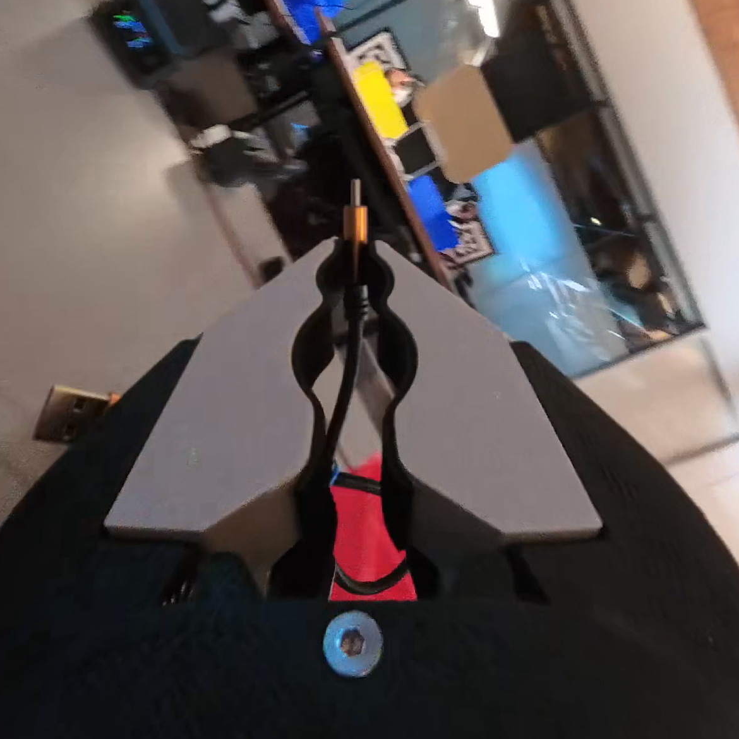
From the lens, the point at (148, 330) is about 33.9 cm away.
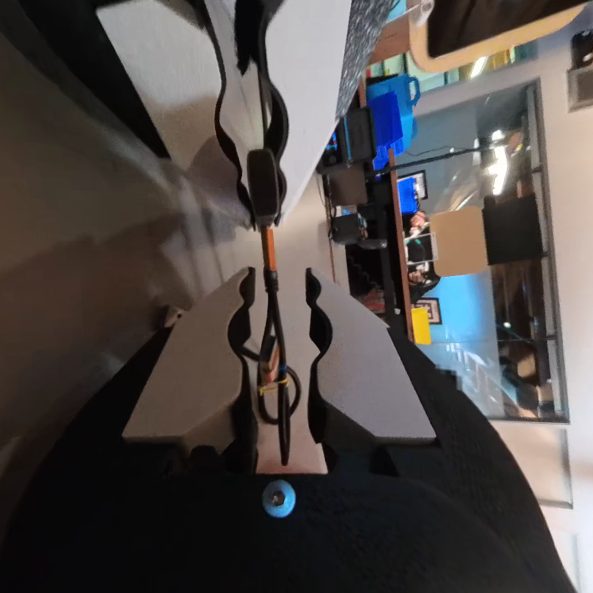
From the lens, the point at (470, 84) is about 335.4 cm away.
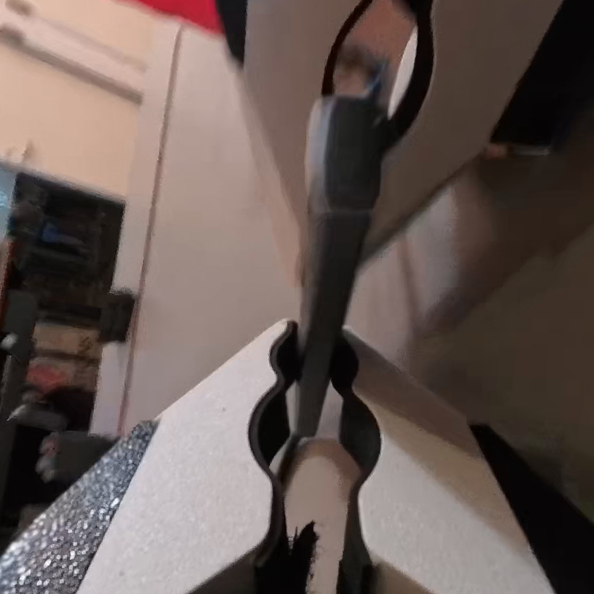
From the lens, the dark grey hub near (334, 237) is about 7.4 cm away.
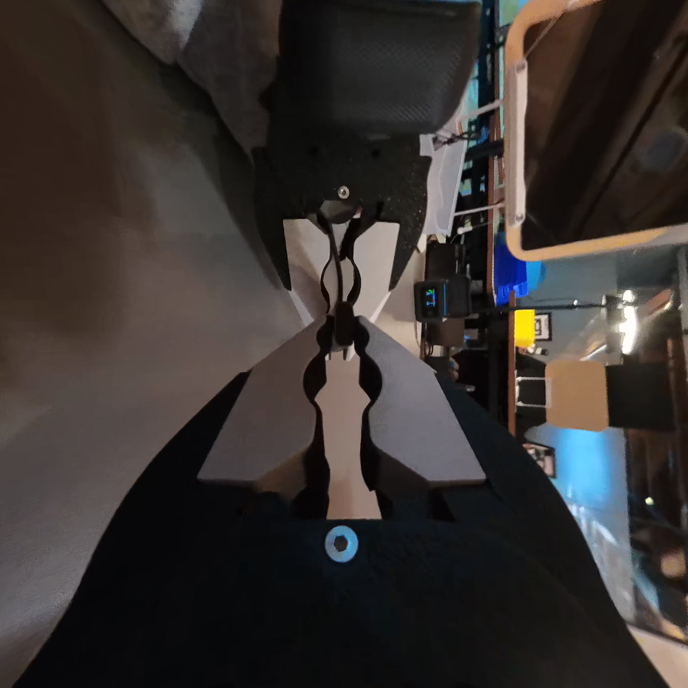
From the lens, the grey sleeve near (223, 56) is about 14.2 cm away.
